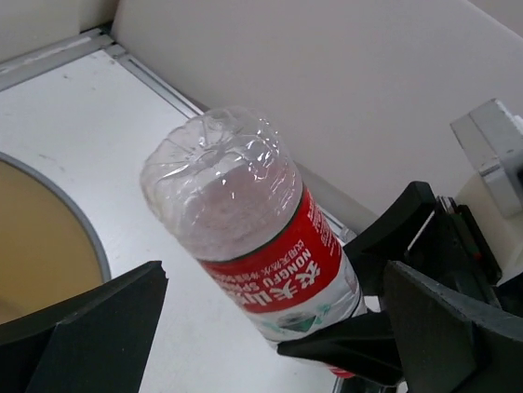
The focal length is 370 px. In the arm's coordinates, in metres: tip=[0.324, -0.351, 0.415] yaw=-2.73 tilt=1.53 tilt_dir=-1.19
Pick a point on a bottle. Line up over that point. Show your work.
Bottle: pixel (221, 182)
Spot straight below the gripper: (262, 278)
Error right in the picture ≈ -0.030 m
Error up in the picture ≈ 0.023 m
Picture right, in the arm's axes = (cos(yaw), sin(yaw)) = (cos(-2.73), sin(-2.73)) = (-0.916, -0.400)
Picture up, in the arm's axes = (-sin(yaw), cos(yaw)) = (0.400, -0.916)
Move = error right × picture right + error up × picture up = -0.030 × (-0.916, -0.400) + 0.023 × (0.400, -0.916) = (0.037, -0.009) m
Target = tip + move = (0.324, -0.351) + (0.037, -0.009) = (0.361, -0.360) m
Distance to move = √(0.037² + (-0.009)²) = 0.038 m
Lined up to begin with (within 0.02 m)? 0.038 ≥ 0.02, so no
